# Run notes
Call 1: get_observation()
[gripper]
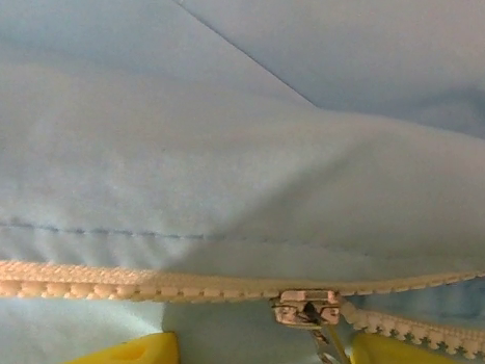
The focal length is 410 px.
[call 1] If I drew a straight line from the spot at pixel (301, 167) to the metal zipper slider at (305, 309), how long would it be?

2.8 centimetres

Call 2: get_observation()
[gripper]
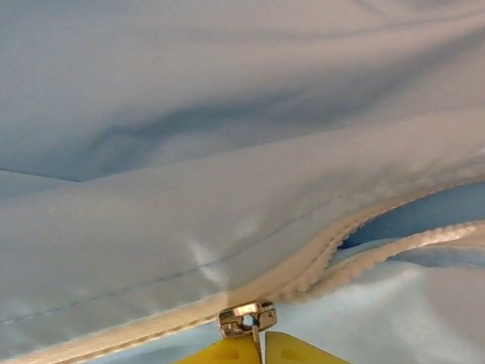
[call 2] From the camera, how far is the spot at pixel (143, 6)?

13.8 centimetres

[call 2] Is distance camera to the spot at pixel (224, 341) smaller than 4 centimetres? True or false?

false

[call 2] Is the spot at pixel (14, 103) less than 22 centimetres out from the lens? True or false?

true

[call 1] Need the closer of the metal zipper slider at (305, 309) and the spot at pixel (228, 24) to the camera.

the metal zipper slider at (305, 309)

